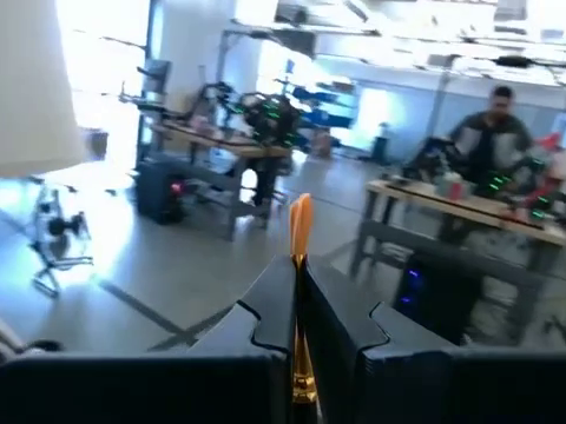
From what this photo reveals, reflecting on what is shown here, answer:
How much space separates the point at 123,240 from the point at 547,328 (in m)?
3.22

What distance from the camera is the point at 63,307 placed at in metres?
2.10

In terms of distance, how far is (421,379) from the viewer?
0.04 meters

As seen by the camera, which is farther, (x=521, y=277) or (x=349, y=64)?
(x=349, y=64)

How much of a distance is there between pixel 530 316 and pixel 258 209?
2.26 meters

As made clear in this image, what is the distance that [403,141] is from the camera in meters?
5.05

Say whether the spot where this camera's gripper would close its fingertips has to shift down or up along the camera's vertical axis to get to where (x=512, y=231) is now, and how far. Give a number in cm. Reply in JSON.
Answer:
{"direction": "down", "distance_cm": 10.2}

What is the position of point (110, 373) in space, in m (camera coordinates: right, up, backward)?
(-0.016, -0.015, -0.035)

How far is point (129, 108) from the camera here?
166.97 inches

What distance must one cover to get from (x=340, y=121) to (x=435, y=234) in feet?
9.05

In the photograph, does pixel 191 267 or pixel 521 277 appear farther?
pixel 191 267

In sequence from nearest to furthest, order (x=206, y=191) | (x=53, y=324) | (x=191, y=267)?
(x=53, y=324), (x=191, y=267), (x=206, y=191)

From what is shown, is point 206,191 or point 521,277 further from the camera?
point 206,191

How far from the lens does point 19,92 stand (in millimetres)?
345

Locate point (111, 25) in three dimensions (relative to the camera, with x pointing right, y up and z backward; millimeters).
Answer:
(-1876, 2043, -4097)

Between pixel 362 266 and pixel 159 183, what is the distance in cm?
191.0

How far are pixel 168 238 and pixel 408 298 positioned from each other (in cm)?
195.3

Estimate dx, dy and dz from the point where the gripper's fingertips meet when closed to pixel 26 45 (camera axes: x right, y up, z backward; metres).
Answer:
(-0.248, 0.175, -0.240)

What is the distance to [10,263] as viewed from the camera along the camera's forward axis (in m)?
2.42

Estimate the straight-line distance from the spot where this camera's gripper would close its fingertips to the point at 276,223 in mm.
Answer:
3957

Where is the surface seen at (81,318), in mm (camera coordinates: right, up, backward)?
(-1093, -579, -2048)

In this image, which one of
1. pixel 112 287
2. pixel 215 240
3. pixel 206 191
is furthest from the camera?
pixel 206 191

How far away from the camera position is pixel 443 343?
0.06 metres

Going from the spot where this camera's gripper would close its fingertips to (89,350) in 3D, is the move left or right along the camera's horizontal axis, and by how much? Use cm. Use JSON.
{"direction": "left", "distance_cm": 94.9}

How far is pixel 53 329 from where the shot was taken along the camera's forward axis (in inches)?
75.83

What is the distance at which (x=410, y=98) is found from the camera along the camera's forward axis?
16.191 feet

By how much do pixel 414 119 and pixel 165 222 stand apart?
132.43 inches
